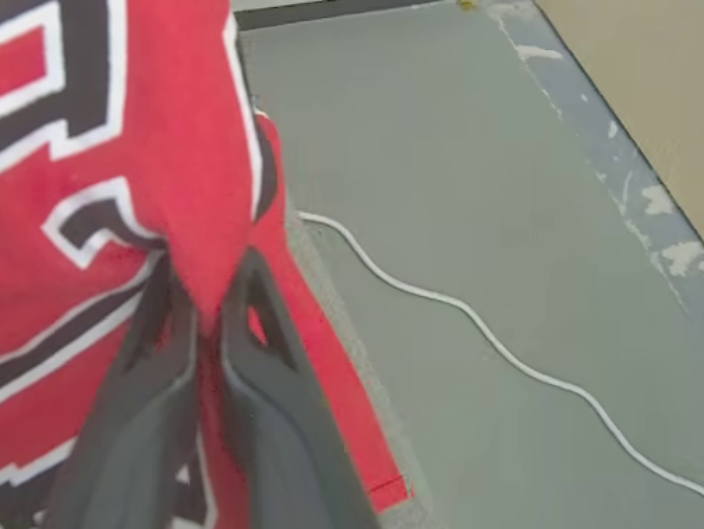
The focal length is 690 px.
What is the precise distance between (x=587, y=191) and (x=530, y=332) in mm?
246

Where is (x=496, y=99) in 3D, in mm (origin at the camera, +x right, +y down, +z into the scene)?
(186, -216, 938)

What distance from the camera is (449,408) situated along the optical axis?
0.703 meters

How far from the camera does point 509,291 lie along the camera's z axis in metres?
0.803

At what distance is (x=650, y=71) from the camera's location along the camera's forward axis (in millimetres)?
967

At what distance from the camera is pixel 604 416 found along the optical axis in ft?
2.578

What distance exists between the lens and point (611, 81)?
1.011 meters

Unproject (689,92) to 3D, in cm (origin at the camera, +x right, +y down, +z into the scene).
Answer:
(42.1, -21.8, 94.0)

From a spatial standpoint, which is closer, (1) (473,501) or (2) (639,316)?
(1) (473,501)

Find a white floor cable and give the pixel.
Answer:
[595,404]

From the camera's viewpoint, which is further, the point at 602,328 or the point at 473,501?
the point at 602,328

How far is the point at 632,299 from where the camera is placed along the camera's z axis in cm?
88.8

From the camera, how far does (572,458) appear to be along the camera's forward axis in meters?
0.747

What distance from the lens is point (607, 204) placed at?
3.099ft

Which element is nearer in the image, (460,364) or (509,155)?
(460,364)

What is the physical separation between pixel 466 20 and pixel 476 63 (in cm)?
7.8

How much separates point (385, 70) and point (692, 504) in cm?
59.2

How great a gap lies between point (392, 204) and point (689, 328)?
412 mm
